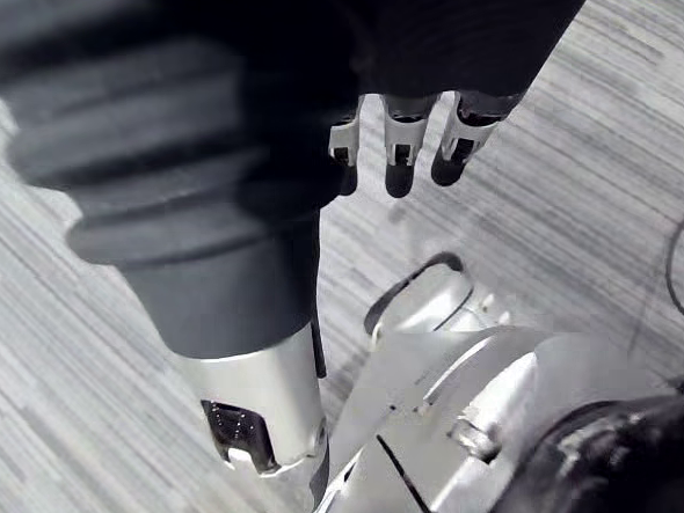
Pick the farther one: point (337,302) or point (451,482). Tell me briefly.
Point (337,302) lies farther out.
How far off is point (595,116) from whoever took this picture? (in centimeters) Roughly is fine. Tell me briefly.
Its depth is about 54 centimetres.
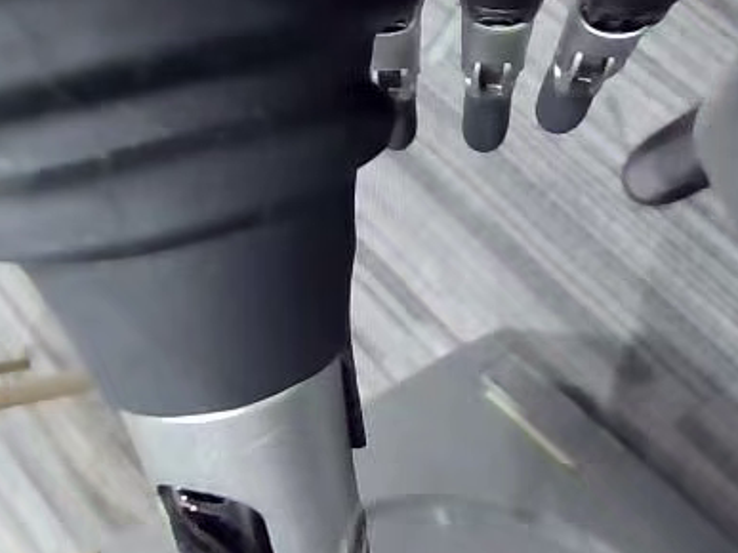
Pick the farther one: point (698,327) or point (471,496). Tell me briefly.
Point (698,327) lies farther out.
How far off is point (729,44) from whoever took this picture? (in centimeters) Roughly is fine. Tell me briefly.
Its depth is about 53 centimetres.
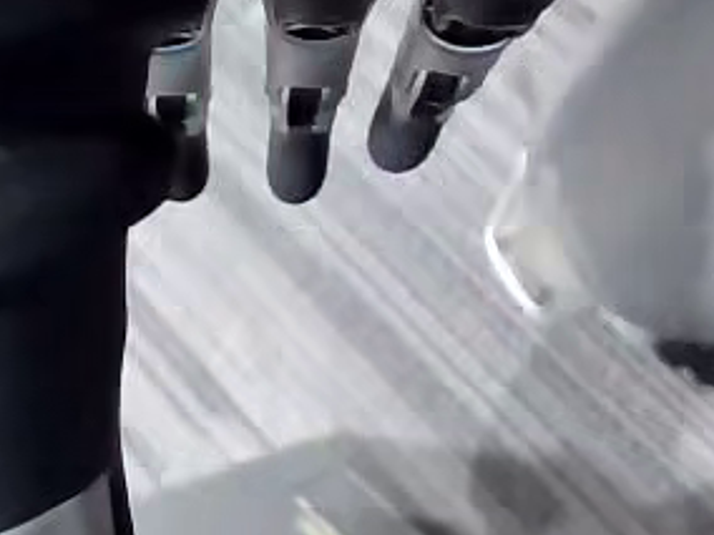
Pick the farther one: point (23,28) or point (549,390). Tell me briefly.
Point (549,390) lies farther out.
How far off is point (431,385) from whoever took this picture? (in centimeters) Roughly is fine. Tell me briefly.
Its depth is about 54 centimetres.
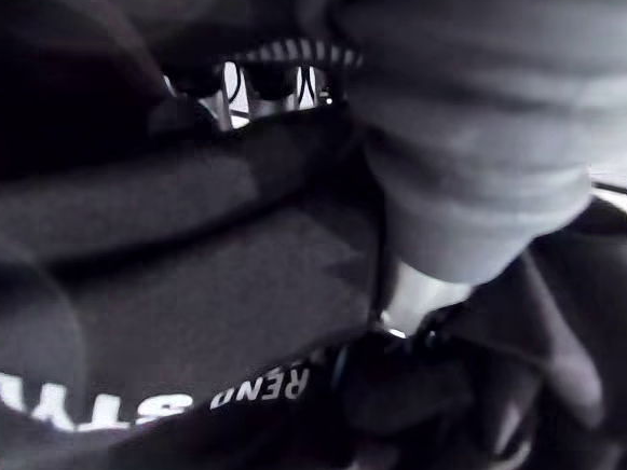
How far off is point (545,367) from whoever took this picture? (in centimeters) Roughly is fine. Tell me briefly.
Its depth is about 7 centimetres.
